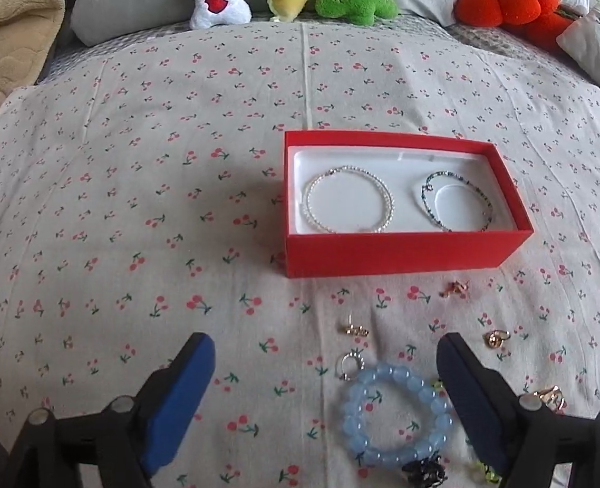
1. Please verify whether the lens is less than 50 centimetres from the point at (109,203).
Yep.
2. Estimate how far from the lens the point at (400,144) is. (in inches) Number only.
9
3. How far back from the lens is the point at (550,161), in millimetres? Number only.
316
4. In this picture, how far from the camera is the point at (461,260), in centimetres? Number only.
22
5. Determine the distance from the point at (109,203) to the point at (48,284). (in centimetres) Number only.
10
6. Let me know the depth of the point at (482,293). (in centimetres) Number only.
22
